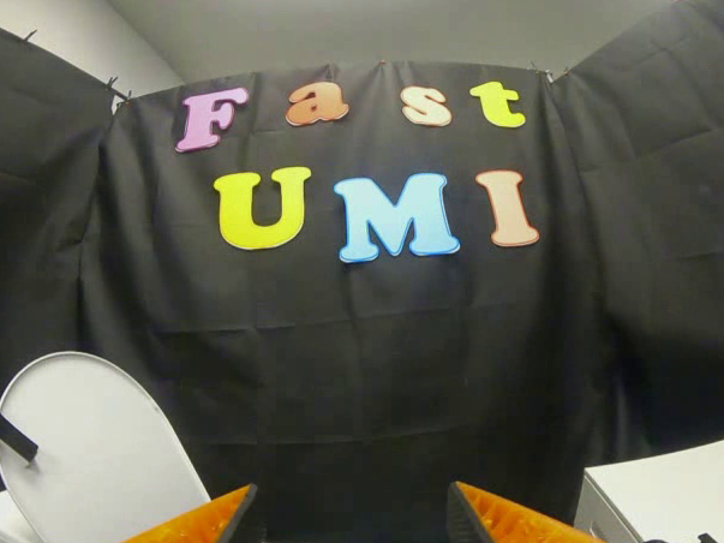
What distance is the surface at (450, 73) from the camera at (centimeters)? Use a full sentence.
The distance from the camera to the surface at (450, 73) is 137.5 cm.

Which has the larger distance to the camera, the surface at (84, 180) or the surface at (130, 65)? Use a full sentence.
Checking the surface at (84, 180) against the surface at (130, 65), the farther from the camera turns out to be the surface at (130, 65).

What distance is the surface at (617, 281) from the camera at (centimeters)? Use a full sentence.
The scene depth at the surface at (617, 281) is 101.6 cm.

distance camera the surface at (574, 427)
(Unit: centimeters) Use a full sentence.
Measured from the camera, the surface at (574, 427) is 102.9 cm away.

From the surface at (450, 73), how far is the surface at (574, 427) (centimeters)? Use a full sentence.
The segment joining the surface at (450, 73) and the surface at (574, 427) has a length of 155.0 cm.

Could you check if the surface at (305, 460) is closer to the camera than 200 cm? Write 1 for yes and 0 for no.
1

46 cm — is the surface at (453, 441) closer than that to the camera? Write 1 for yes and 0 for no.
0

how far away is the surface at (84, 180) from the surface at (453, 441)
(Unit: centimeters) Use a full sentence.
The distance separating the surface at (453, 441) and the surface at (84, 180) is roughly 159.4 cm.

